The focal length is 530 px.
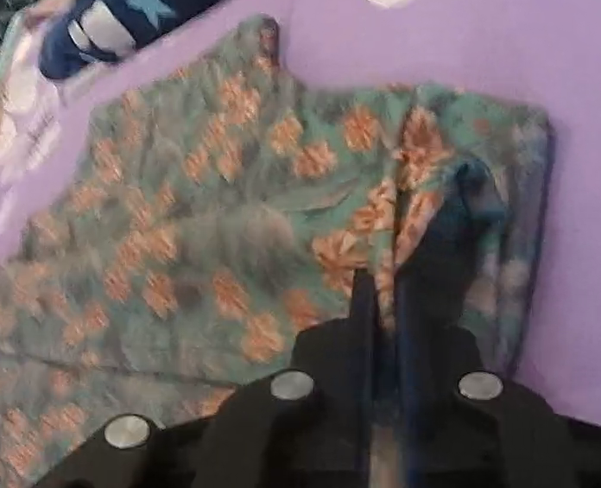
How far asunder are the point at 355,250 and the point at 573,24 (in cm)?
10.3

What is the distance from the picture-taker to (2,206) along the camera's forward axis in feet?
2.062

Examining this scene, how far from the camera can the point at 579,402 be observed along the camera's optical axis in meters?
0.111

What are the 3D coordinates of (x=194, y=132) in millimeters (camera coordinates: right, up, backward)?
(-55, 56, -266)

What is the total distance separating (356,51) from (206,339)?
134mm

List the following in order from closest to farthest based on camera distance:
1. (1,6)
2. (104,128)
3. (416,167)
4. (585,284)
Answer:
(585,284) < (416,167) < (104,128) < (1,6)

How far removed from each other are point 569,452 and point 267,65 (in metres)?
0.221

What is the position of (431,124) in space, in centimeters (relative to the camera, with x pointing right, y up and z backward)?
(3.9, 3.6, -15.3)

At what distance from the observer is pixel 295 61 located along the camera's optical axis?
24.4cm

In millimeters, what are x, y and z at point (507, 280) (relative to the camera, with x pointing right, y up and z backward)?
(50, -10, -124)

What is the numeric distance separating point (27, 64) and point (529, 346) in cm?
88.0

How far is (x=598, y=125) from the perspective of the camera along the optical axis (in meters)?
0.130

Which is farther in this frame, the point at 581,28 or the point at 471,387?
the point at 581,28

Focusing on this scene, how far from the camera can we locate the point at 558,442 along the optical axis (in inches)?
2.57

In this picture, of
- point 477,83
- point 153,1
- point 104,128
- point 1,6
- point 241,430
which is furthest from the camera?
point 1,6

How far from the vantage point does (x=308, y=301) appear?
163 millimetres

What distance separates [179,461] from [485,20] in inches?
6.86

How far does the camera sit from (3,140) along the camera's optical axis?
0.756 metres

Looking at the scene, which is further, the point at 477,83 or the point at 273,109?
the point at 273,109

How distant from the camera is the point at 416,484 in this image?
73 mm

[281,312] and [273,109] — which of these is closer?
[281,312]

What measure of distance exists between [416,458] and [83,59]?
0.604 meters

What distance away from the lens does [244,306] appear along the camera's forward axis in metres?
0.184
